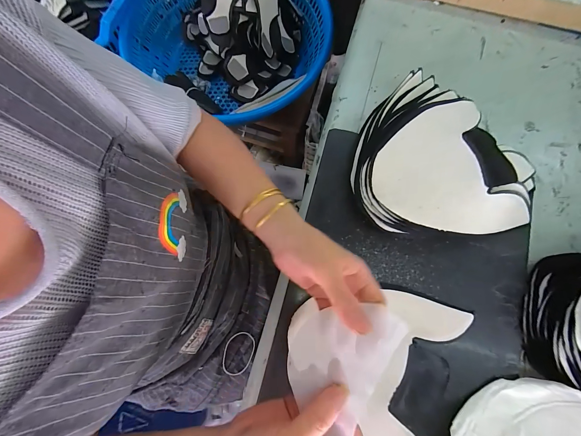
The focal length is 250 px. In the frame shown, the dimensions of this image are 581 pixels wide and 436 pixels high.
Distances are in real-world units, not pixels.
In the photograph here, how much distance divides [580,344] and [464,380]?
0.124m

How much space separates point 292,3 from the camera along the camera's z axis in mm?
713

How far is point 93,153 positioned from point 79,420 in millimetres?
194

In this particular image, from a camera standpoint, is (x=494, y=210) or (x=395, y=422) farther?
(x=494, y=210)

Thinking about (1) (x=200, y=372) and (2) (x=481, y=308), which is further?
(1) (x=200, y=372)

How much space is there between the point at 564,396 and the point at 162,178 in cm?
49.6

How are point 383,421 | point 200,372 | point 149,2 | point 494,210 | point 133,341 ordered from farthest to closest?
point 149,2, point 200,372, point 494,210, point 383,421, point 133,341

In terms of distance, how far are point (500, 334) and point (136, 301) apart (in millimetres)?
407

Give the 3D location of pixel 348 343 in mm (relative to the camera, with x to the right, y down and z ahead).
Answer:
(50, 109, 220)

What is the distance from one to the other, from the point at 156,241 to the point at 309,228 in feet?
0.455

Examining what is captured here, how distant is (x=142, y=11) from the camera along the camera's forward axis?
2.338 feet

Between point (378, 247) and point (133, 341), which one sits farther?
point (378, 247)

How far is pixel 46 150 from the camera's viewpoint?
15.2cm

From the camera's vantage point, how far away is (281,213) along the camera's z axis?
0.861ft

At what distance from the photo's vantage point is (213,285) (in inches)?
14.61

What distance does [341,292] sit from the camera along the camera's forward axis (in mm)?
209

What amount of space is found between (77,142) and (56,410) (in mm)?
180

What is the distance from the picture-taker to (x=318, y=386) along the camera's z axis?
20.5 centimetres

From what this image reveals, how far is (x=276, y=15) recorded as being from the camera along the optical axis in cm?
65.1

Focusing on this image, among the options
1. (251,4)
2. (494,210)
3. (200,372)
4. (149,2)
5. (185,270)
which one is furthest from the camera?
(149,2)

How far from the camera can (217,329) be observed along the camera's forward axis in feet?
1.245

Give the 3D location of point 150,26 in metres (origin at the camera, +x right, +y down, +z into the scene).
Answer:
(-0.409, -0.560, 0.741)

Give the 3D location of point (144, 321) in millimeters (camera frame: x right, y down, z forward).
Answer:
(-123, 87, 213)
